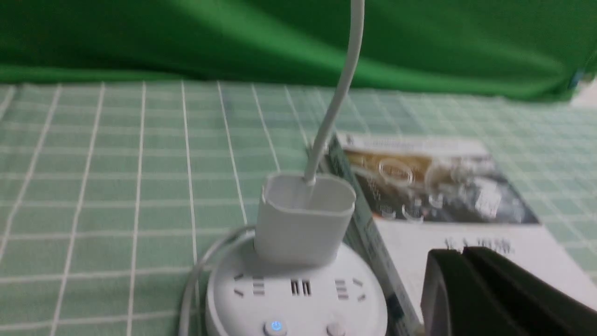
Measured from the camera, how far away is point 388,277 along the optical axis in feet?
1.107

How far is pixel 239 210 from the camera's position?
1.344 feet

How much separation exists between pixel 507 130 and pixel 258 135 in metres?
0.415

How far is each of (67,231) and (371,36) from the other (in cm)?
46.4

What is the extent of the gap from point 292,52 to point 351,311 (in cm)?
40.0

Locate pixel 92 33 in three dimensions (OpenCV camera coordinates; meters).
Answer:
(-0.256, -0.173, 0.523)

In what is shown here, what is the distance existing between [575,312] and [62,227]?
375 mm

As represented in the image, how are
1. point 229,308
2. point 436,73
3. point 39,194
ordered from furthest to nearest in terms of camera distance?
point 436,73, point 39,194, point 229,308

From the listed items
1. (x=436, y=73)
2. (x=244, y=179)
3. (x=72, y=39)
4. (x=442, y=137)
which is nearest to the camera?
(x=244, y=179)

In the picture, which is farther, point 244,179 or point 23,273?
point 244,179

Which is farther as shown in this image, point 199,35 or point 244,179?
point 199,35

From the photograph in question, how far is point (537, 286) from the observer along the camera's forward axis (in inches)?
3.56

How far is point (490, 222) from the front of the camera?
0.409m

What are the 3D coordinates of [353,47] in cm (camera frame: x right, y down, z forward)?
(3.6, -8.5, 28.5)

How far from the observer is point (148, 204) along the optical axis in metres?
0.395

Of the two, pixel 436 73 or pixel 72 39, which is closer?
pixel 72 39

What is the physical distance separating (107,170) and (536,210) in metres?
0.498

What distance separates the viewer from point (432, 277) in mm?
111

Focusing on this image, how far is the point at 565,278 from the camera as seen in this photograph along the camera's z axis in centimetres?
37.6

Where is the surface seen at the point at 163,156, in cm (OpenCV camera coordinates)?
(-14.7, -1.8, 45.4)

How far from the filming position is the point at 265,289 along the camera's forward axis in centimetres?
30.6

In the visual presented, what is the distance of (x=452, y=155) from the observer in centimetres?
49.0

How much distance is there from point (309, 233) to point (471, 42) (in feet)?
1.683
